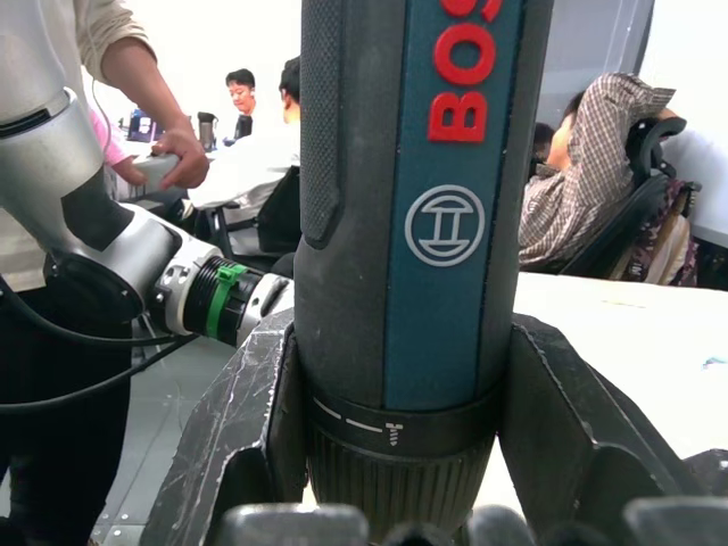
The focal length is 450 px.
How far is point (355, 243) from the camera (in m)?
0.06
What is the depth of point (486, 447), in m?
0.08
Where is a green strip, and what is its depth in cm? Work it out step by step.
Position in the image: (229, 273)
Endpoints: (206, 328), (234, 265)
Size in pixels = sqrt((234 - 206)^2 + (328 - 265)^2) = 69 px
Physical size ≈ 4.5 cm
Depth = focal length * physical size / size in pixels = 450 * 4.5 / 69 = 29.3 cm
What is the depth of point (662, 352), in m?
0.46
